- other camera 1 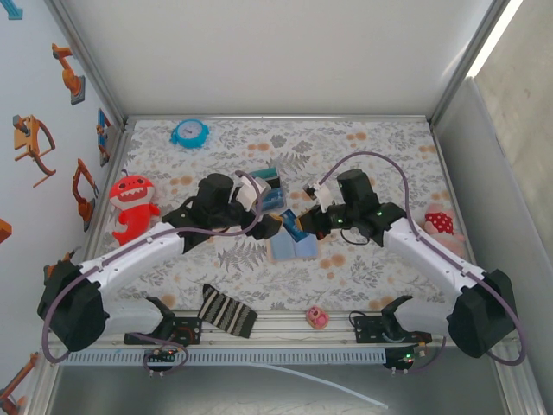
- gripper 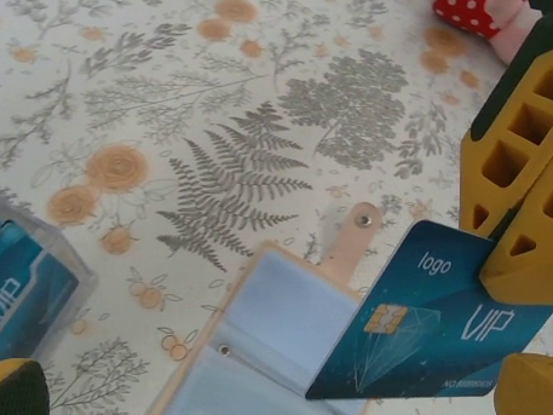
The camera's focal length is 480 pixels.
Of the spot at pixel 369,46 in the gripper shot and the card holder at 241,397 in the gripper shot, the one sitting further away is the spot at pixel 369,46 in the gripper shot.
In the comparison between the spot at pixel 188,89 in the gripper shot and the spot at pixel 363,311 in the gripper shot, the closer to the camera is the spot at pixel 363,311 in the gripper shot.
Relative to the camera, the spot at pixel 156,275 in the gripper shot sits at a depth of 293 mm.
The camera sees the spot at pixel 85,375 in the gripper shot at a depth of 253 mm.
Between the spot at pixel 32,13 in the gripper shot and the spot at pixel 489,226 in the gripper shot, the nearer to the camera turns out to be the spot at pixel 489,226 in the gripper shot.
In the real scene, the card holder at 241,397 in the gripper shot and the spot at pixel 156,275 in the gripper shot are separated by 89 mm, point to point.
